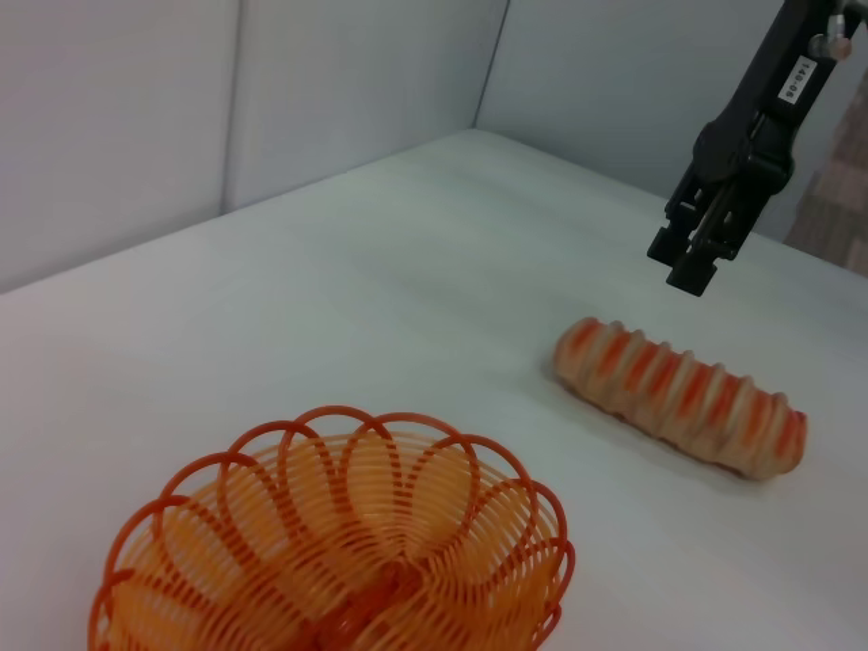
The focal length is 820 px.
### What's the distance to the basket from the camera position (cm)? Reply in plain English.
Maybe 33.5 centimetres.

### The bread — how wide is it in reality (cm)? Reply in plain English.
Something like 4.5 centimetres.

